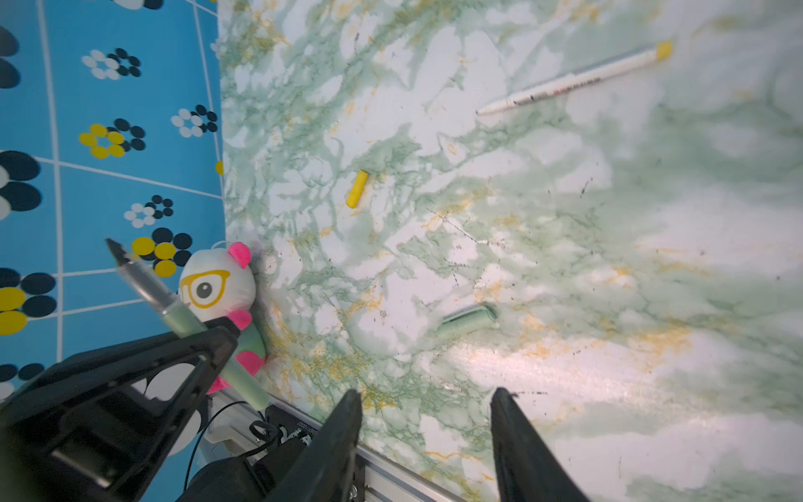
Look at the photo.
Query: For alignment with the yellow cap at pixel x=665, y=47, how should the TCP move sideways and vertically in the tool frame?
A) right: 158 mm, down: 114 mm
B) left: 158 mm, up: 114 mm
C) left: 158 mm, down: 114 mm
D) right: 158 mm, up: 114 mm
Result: D) right: 158 mm, up: 114 mm
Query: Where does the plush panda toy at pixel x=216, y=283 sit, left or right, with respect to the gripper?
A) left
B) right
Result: A) left
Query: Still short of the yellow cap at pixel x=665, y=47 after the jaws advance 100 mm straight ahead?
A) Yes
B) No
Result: A) Yes
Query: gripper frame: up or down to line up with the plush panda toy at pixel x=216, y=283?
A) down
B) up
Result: A) down
